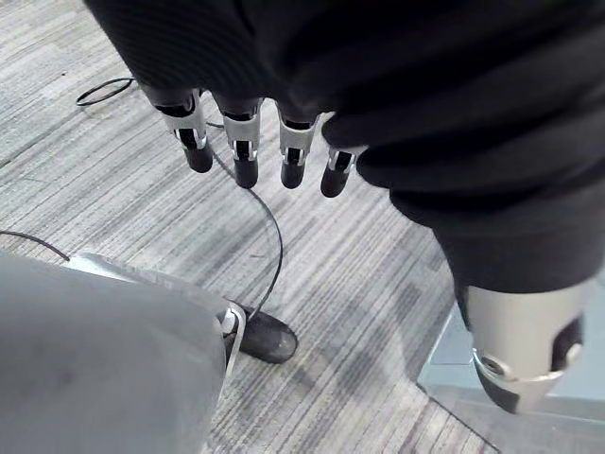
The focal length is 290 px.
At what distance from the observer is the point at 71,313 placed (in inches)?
4.90

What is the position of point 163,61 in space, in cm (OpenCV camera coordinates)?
(-3.2, -3.7, 6.2)

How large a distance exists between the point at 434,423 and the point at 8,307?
541mm

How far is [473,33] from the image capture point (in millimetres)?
54

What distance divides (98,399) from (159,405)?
35mm

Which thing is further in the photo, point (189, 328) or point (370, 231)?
point (370, 231)

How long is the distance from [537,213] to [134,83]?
0.784 m

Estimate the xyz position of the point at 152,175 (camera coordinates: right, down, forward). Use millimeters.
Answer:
(-304, -114, 551)

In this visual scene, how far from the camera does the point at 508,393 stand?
0.467 feet

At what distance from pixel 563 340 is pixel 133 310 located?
0.654 ft

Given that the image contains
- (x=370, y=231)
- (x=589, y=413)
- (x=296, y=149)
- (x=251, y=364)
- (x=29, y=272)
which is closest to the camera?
(x=29, y=272)

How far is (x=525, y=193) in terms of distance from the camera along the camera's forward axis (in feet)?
0.229

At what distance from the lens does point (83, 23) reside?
2.223ft

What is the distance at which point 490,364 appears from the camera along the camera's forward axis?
5.10 inches

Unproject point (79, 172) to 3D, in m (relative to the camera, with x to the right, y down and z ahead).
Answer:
(-0.428, -0.115, 0.529)

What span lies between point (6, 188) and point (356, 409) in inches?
27.82

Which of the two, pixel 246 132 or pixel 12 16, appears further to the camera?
pixel 12 16

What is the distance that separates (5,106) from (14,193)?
21.9 cm

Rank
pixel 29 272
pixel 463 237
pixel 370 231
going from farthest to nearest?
1. pixel 370 231
2. pixel 29 272
3. pixel 463 237

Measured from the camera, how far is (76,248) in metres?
0.477

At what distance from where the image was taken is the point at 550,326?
10.2 cm

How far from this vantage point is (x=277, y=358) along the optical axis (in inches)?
17.70

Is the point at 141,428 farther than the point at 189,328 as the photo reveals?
No
